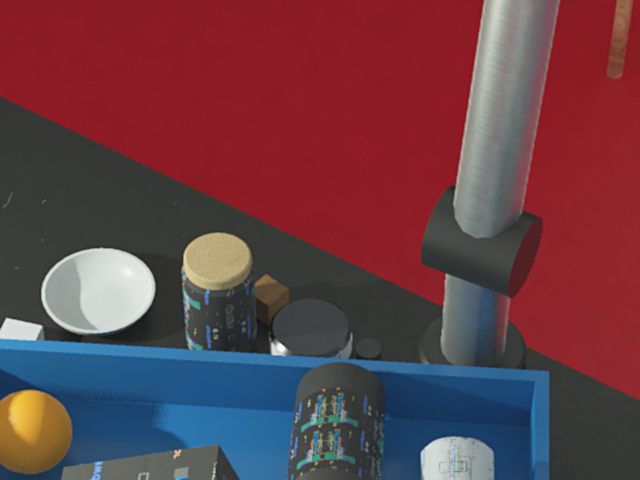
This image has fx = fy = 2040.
> If I drew a straight line from the bowl at pixel (x=98, y=291) to the jar at pixel (x=219, y=294), how long would it be in m? Leave out the unit.
0.20
> Distance, the cube at pixel (x=269, y=298) to the can at pixel (x=311, y=330) in m? Leave out the unit.
0.06
> Report the point-to-point distance between point (x=320, y=422) and point (x=268, y=470). Answer in m. Leave out the unit.
0.12
> Is point (x=94, y=76) in front of the jar at pixel (x=219, y=294), as seen from the camera? Yes or no?
No.
> distance camera the cube at pixel (x=269, y=298)
Answer in m. Leave out the unit.
2.12
